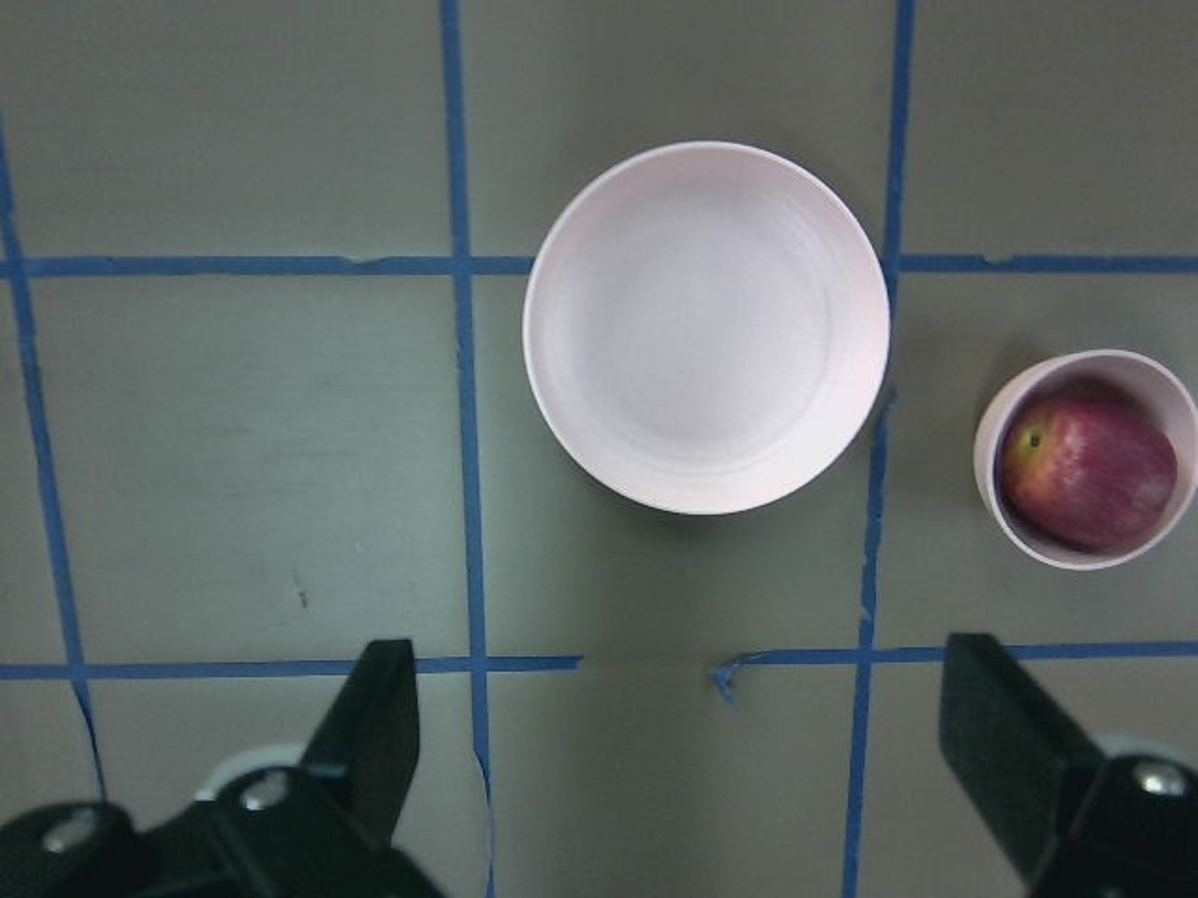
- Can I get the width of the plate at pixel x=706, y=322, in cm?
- 20.0 centimetres
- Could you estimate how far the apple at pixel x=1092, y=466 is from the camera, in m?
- 0.456 metres
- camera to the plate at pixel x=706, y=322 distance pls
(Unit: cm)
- 49.5 centimetres
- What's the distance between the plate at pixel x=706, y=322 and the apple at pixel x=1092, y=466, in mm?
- 216 millimetres
